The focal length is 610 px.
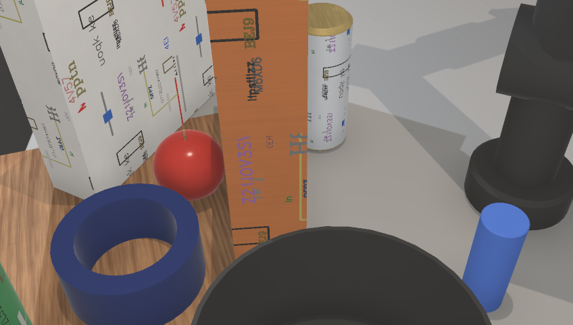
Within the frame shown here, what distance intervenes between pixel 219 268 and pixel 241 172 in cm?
11.4

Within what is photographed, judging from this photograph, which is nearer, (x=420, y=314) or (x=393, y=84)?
(x=420, y=314)

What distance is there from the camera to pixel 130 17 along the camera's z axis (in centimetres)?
50.5

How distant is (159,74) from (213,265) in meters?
0.188

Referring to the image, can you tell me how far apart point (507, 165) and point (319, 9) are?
0.672 ft

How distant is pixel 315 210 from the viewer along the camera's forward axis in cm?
53.9

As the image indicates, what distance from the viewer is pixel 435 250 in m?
0.503

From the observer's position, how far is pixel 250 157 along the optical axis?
15.91 inches

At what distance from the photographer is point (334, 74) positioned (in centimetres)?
53.5

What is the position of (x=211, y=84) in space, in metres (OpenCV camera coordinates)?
(-0.081, -0.084, 0.657)

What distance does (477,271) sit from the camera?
43.4 cm

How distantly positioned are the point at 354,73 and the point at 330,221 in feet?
0.747

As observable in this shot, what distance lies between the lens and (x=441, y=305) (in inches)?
15.27

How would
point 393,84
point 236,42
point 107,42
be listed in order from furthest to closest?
point 393,84
point 107,42
point 236,42

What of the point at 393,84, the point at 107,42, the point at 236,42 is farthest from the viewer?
the point at 393,84

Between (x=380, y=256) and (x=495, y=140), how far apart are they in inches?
8.31

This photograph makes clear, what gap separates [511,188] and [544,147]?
0.153 feet

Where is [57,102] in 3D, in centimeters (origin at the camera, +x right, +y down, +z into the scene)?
(-17.7, -4.6, 47.4)

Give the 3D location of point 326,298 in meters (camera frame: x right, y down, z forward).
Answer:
(0.029, 0.097, 0.441)

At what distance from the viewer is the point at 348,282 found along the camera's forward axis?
16.84 inches

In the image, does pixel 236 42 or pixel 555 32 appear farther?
pixel 555 32

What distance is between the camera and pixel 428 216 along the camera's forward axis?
0.531 m
